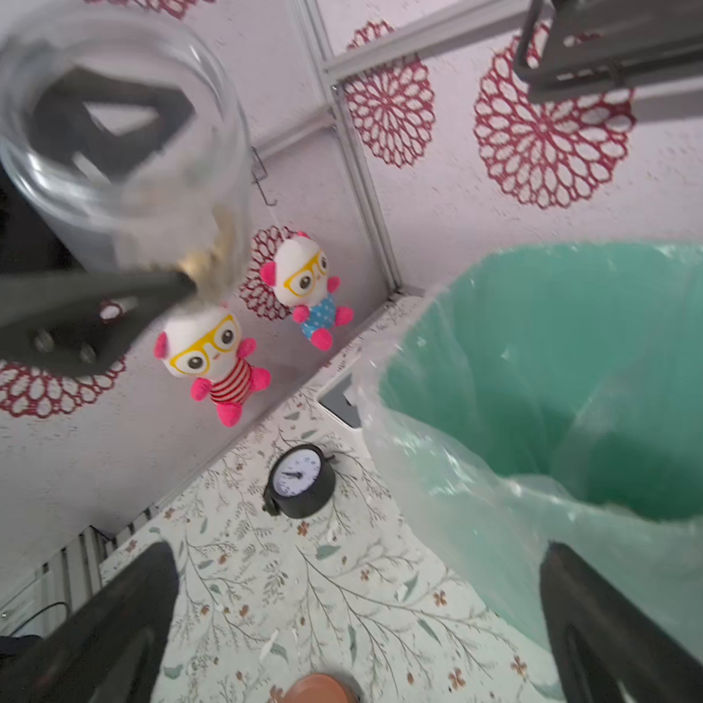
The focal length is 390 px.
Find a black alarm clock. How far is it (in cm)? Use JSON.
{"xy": [303, 477], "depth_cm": 53.4}
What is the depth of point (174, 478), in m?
0.738
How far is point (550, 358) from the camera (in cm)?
37.0
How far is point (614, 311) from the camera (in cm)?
31.4
